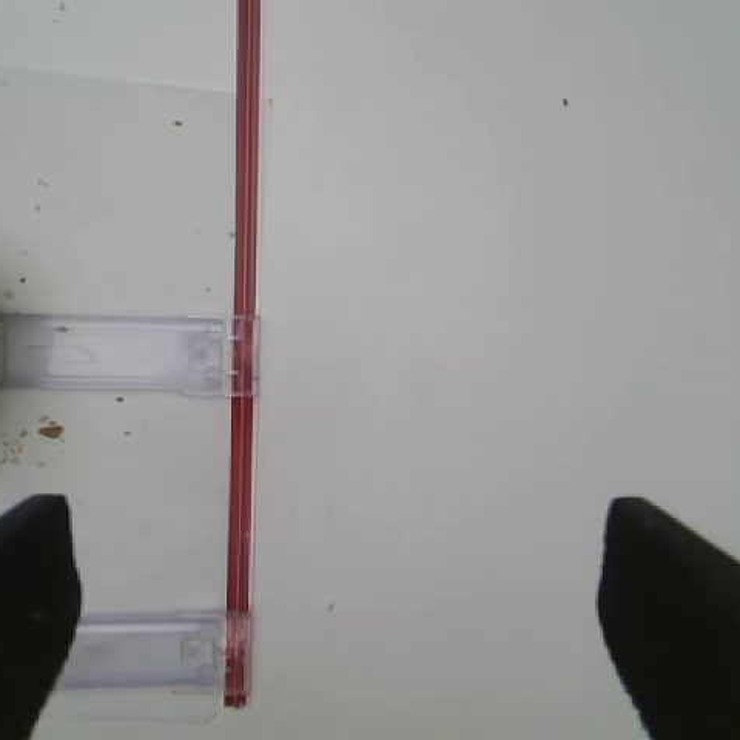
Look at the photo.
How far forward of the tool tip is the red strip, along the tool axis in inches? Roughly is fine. roughly 8 in
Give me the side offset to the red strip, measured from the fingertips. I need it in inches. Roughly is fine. left by 2 in
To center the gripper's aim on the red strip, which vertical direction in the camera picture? down
